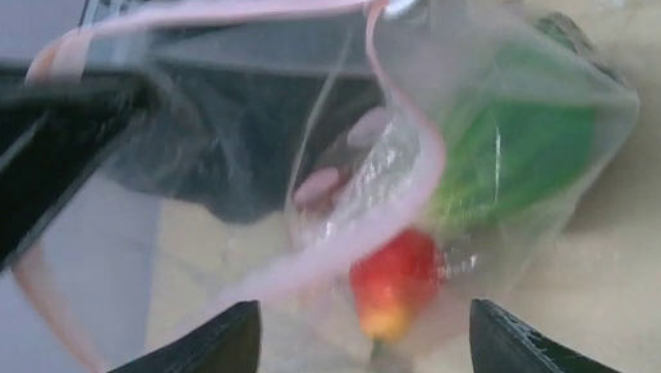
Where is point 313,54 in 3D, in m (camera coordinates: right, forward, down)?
(-0.005, 0.178, -0.042)

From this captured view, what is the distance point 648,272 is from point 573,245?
0.154 ft

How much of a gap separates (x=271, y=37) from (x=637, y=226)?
24.7 centimetres

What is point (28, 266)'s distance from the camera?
18.8cm

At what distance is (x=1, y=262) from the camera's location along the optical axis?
0.582ft

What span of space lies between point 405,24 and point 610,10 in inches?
10.13

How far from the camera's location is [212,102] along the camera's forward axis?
0.21m

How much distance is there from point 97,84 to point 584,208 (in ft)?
0.92

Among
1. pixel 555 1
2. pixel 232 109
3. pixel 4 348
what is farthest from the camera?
pixel 4 348

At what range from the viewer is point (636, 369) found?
0.982ft

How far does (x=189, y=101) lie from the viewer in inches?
7.96

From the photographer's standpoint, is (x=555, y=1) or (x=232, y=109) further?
(x=555, y=1)

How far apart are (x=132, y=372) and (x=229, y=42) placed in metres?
0.12

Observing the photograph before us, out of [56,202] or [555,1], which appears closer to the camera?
[56,202]

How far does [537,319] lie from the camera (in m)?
0.35

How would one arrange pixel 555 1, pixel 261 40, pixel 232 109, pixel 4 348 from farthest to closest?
pixel 4 348 > pixel 555 1 > pixel 232 109 > pixel 261 40

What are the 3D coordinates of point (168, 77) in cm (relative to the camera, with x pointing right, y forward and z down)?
(-5.4, 19.1, -3.7)

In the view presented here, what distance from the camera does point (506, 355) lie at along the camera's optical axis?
102 mm

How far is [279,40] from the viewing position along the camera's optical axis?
6.90 inches

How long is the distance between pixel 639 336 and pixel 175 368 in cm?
29.4

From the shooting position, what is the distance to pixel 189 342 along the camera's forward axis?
0.351 feet

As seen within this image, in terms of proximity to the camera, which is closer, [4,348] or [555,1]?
[555,1]

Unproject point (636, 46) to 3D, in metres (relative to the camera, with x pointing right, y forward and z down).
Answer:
(0.186, 0.322, -0.085)
